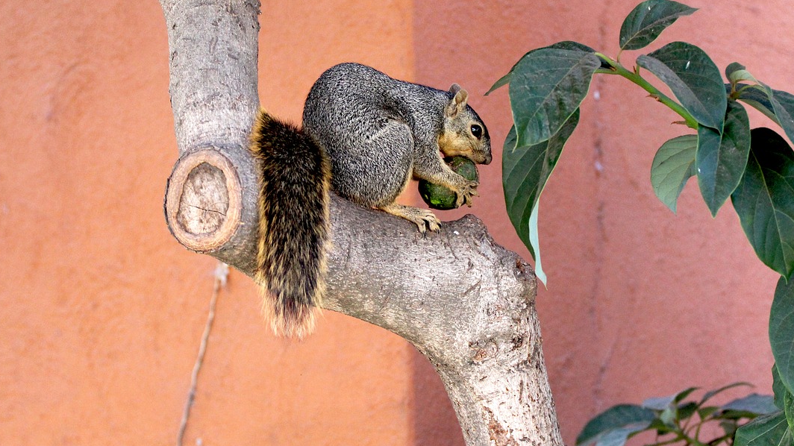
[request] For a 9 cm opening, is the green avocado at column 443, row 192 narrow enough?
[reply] Yep.
